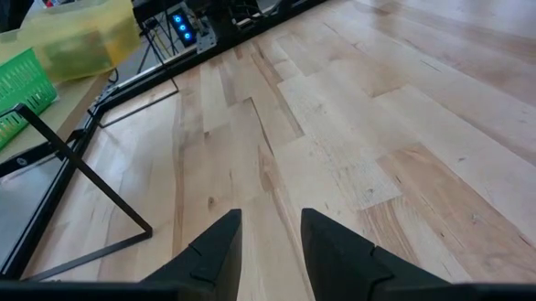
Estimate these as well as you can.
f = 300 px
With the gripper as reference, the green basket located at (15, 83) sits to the left.
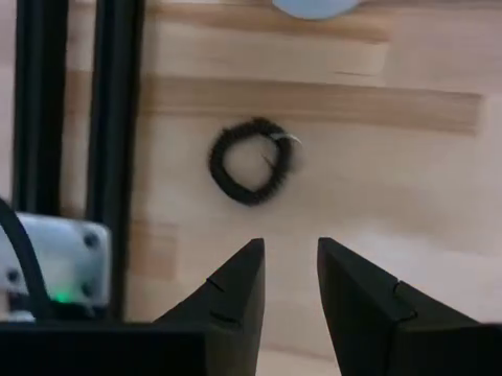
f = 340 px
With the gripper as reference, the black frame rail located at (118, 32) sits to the left.
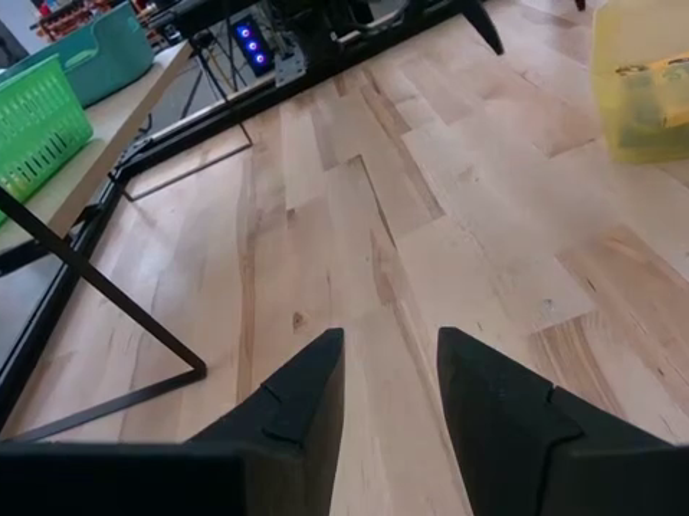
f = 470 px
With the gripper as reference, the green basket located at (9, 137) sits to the left.
